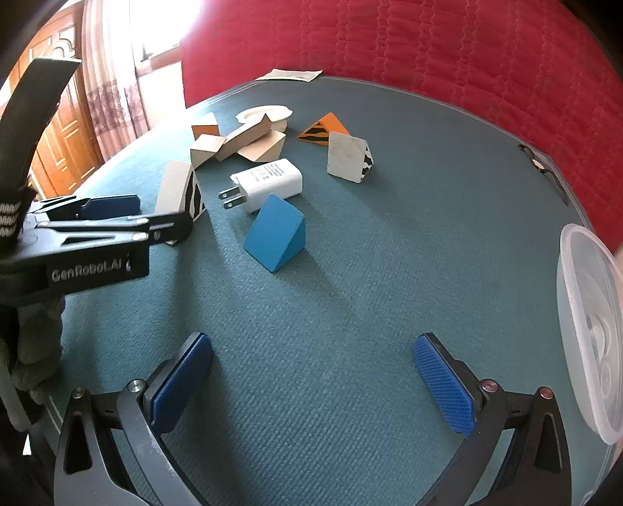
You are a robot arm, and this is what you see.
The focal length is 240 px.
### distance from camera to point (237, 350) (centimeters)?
I'd say 10.9cm.

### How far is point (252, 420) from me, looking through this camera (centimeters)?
It's roughly 8.9cm from the lens.

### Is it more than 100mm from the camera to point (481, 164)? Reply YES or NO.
YES

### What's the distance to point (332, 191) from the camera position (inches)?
The depth is 7.1in.

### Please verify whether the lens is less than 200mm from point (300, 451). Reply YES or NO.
YES

